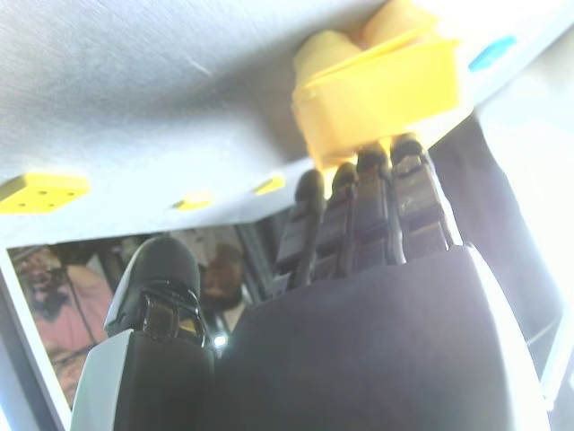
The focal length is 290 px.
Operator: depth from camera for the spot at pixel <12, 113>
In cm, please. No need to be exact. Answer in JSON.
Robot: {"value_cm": 12}
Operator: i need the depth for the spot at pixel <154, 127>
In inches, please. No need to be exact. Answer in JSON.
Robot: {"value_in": 7}
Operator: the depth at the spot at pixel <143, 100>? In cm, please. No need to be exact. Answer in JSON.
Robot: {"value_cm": 14}
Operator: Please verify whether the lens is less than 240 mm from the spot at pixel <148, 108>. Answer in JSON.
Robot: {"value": true}
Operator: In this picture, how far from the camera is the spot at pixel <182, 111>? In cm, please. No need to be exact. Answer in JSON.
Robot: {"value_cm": 17}
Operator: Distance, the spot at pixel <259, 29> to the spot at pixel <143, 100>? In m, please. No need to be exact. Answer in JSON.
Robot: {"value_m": 0.07}
